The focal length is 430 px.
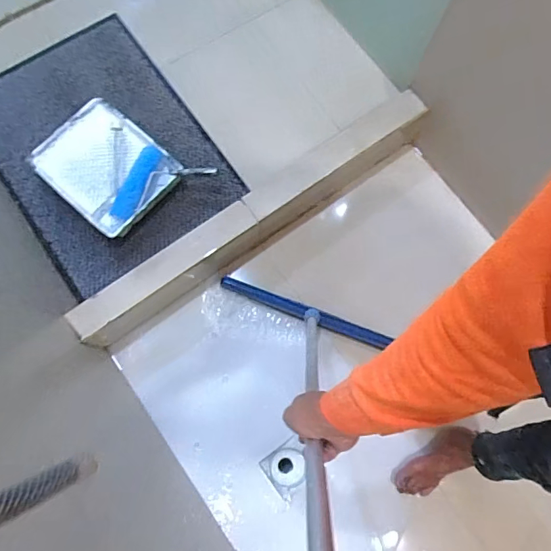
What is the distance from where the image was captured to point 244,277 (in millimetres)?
1302

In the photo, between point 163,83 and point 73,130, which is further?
point 163,83

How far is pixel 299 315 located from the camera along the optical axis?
1287 mm

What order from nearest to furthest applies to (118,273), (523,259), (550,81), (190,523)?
(523,259), (550,81), (190,523), (118,273)

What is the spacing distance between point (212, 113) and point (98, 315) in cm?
102.9

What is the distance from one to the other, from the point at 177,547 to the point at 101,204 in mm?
961

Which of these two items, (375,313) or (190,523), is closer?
(190,523)

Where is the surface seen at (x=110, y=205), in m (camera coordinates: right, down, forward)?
(-0.496, -0.211, 1.301)

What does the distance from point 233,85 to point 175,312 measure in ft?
3.175

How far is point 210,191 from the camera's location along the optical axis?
4.457 ft

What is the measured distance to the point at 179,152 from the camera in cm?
136.6

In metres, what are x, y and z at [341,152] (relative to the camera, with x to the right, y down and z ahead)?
(0.190, -0.354, 1.243)

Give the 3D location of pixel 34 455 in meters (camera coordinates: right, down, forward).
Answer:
(-0.577, 0.431, 1.036)

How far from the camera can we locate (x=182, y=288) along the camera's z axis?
1.319 meters

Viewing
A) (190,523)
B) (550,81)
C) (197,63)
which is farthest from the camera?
(197,63)

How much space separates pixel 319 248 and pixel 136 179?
1.960 feet

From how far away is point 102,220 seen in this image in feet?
4.198

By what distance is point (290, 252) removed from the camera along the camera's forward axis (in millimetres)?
1356

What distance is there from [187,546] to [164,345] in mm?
520

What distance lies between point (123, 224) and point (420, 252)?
0.924m

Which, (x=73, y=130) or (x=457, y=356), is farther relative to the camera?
(x=73, y=130)

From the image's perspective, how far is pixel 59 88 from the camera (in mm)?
1409

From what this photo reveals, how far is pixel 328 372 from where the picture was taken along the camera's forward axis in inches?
46.86
